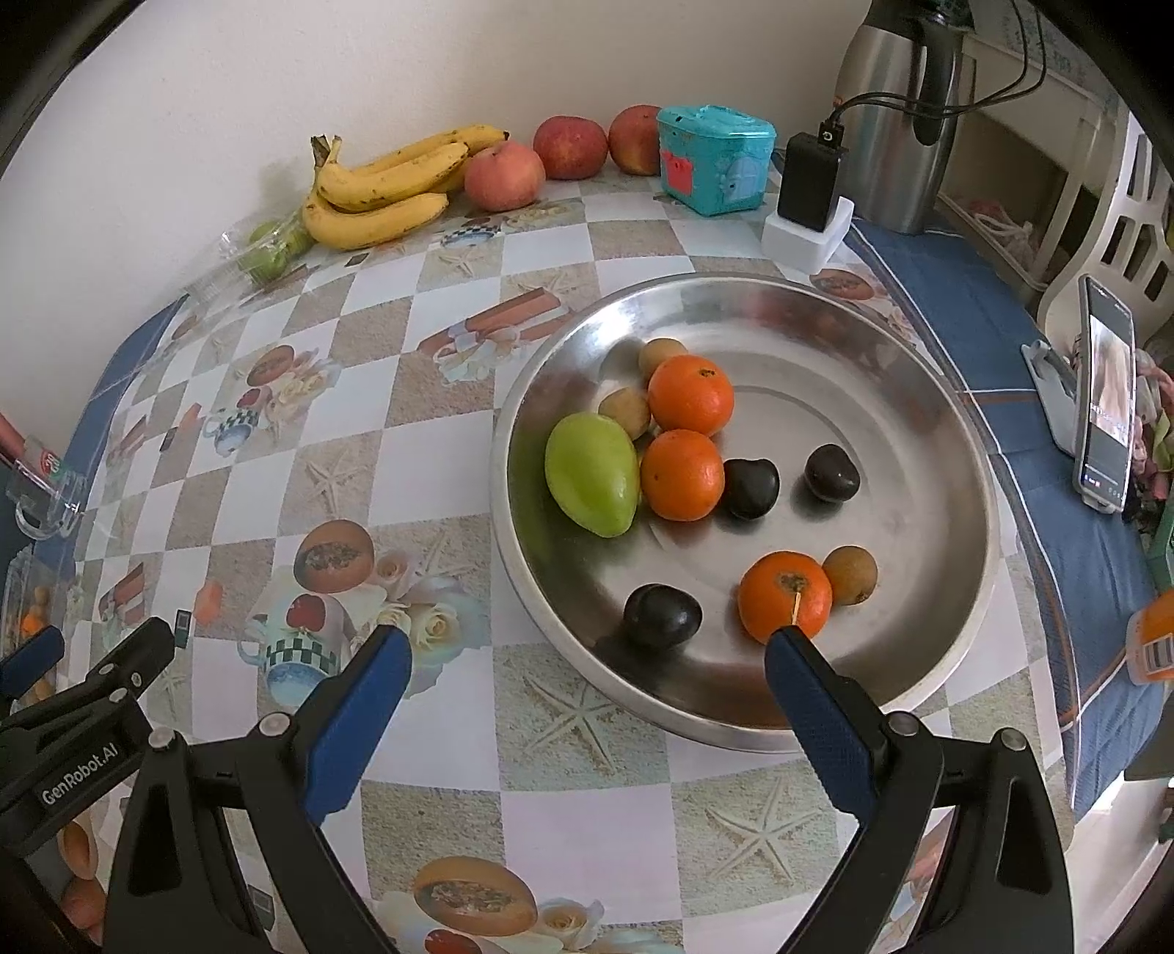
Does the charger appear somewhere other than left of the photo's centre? yes
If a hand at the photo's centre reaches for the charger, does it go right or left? right
